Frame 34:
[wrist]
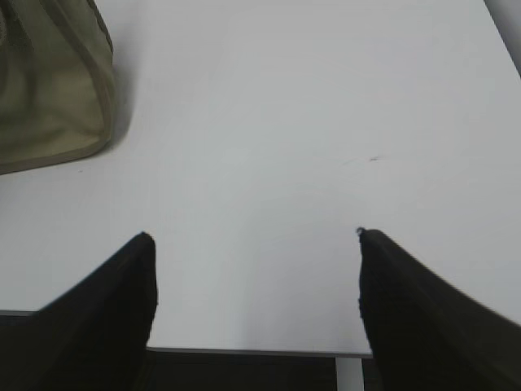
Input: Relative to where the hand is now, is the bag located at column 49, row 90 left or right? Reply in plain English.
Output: Horizontally, the bag located at column 49, row 90 is offset from the gripper to the left.
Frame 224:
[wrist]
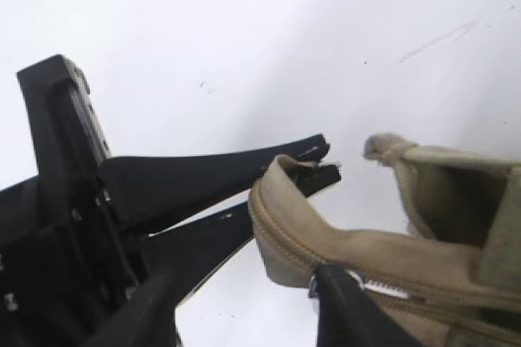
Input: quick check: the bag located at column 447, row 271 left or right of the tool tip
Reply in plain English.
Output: Horizontally, the bag located at column 447, row 271 is offset from the gripper to the right.
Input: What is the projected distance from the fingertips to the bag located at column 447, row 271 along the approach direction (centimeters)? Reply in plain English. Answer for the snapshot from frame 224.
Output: In the gripper's forward direction, the gap from the tips to the bag located at column 447, row 271 measures 0.6 centimeters.
